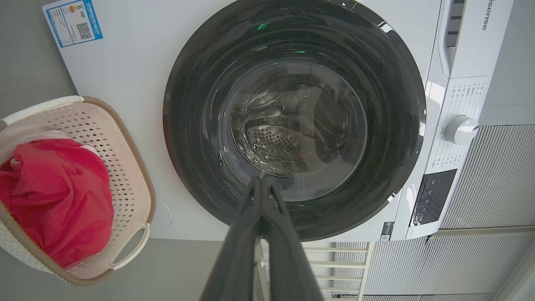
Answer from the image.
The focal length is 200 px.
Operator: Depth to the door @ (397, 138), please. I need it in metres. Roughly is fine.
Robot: 0.33 m
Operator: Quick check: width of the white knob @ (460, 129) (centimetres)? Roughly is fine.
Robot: 5 cm
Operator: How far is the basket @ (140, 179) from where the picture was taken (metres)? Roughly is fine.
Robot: 0.43 m
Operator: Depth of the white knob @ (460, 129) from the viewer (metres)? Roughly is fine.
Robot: 0.33 m
